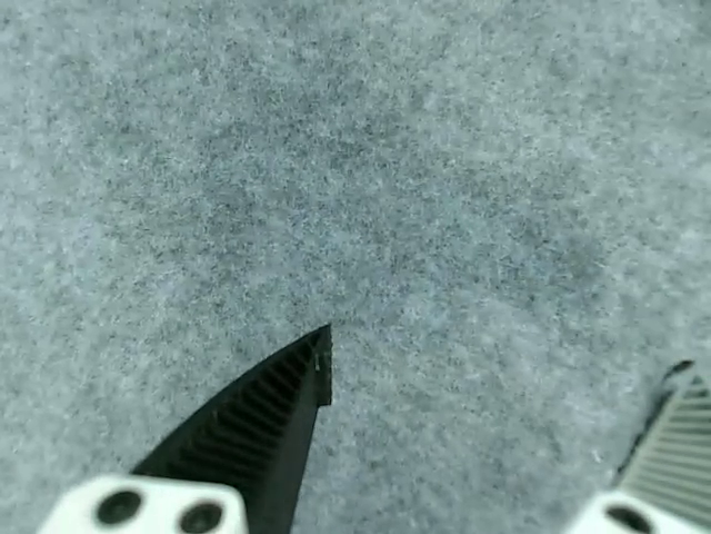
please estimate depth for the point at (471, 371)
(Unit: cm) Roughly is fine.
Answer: Around 14cm.
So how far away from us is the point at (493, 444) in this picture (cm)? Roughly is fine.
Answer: Close to 14cm.
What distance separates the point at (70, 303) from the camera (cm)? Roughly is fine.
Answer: Approximately 16cm.
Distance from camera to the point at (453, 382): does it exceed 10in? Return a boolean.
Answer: False
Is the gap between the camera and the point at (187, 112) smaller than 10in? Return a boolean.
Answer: True
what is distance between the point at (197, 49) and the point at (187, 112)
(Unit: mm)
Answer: Straight line: 21mm.
